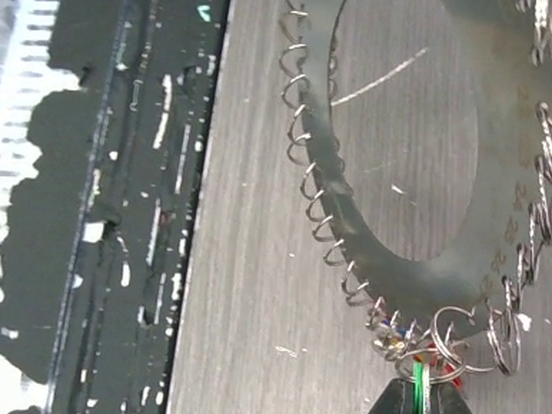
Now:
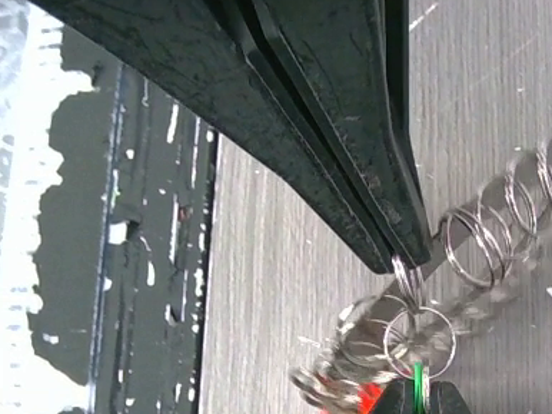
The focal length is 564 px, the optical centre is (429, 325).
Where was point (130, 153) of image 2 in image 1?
[114, 155]
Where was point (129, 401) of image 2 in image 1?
[91, 402]
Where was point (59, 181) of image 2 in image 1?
[34, 174]
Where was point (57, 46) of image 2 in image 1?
[45, 43]
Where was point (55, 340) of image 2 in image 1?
[14, 335]
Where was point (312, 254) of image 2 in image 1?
[294, 267]
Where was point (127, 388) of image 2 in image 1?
[90, 389]
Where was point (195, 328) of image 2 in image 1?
[168, 332]
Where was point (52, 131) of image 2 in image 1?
[31, 124]
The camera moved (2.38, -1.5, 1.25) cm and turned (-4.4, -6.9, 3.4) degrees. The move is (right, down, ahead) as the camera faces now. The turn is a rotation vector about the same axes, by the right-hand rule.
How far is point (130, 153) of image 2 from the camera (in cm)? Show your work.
Match in image 1: (114, 155)
Lens distortion: small
Corrected for the turn = (114, 155) rotated by (4.4, 6.9, -3.4) degrees = (181, 135)
Parallax in x = 181 - 130 = 51 px
Pixels from centre = 181 - 429 = -248 px
Depth = (focal length · move right - pixels from centre · move ahead) / parallax = (564 · 2.38 - (-248) · 1.25) / 51 = (1342.32 - (-310)) / 51 = 1652.32 / 51 = 32.4 cm
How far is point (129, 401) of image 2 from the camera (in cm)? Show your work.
Match in image 1: (91, 402)
Lens distortion: small
Corrected for the turn = (91, 402) rotated by (4.4, 6.9, -3.4) degrees = (183, 372)
Parallax in x = 183 - 129 = 54 px
Pixels from centre = 183 - 429 = -246 px
Depth = (focal length · move right - pixels from centre · move ahead) / parallax = (564 · 2.38 - (-246) · 1.25) / 54 = (1342.32 - (-307.5)) / 54 = 1649.82 / 54 = 30.6 cm
